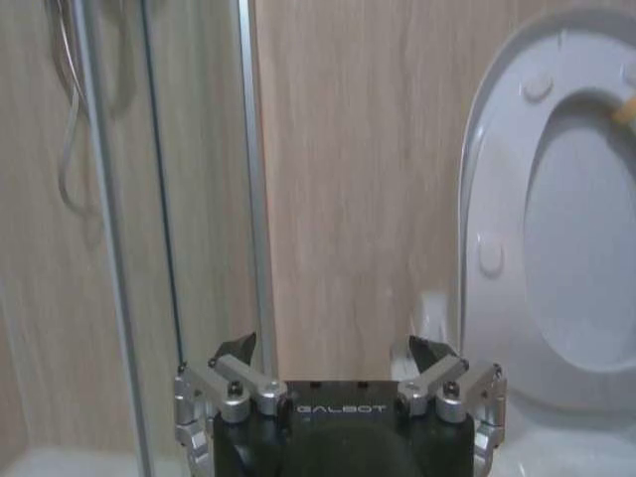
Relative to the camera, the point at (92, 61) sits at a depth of 14.6 in.
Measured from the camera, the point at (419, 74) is 29.9 in away.
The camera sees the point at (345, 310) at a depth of 32.7 in.
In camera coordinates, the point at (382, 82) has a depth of 30.5 in.
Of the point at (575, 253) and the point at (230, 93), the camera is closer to the point at (575, 253).
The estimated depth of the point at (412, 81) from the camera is 30.0 in.
